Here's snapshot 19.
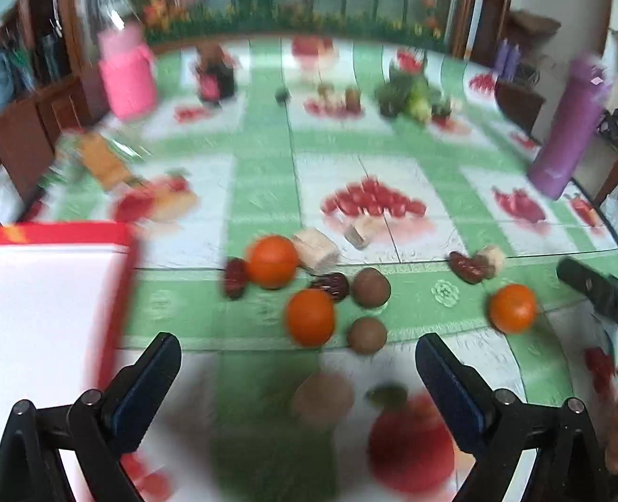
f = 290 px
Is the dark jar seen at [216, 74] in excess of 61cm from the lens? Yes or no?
no
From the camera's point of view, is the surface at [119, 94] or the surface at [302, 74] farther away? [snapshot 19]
surface at [302, 74]
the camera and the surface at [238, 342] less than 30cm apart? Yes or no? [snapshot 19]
yes
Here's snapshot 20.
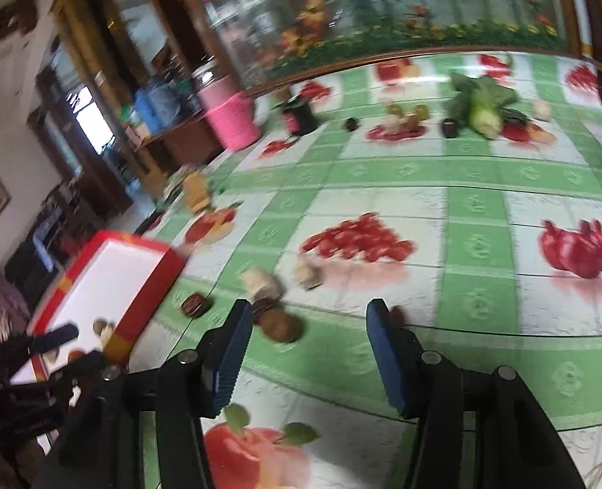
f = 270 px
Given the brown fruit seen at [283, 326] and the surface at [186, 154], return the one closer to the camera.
brown fruit seen at [283, 326]
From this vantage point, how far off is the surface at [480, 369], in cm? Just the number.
11.4
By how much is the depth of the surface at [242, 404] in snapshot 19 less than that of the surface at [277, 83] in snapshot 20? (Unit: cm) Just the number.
101.9
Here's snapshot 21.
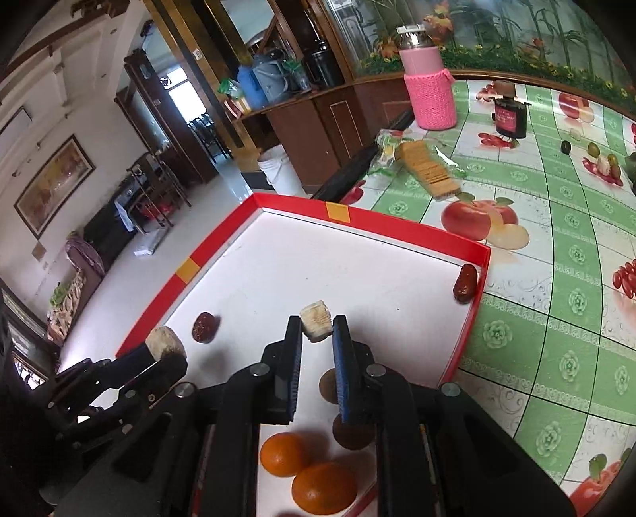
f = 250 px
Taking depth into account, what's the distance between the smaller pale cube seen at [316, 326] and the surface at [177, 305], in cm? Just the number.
19.8
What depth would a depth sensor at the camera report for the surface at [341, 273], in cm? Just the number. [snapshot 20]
20.1
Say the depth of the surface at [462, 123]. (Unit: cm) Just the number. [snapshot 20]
27.0
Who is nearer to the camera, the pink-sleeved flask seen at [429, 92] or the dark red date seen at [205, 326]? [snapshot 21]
dark red date
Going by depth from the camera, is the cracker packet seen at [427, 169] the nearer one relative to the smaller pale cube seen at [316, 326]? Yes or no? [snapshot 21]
no
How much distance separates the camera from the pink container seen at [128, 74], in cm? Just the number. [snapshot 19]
29.3
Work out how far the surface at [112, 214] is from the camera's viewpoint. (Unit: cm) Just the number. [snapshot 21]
308.9
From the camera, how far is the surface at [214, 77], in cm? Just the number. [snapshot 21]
135.0
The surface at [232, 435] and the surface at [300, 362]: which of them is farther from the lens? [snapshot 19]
surface at [300, 362]
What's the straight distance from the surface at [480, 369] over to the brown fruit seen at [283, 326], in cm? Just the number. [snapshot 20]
12.4
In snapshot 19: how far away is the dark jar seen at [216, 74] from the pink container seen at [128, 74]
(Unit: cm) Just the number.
12.9
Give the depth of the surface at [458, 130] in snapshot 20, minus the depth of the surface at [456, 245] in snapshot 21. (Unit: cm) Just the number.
11.5
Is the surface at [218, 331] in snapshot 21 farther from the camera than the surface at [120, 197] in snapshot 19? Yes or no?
no
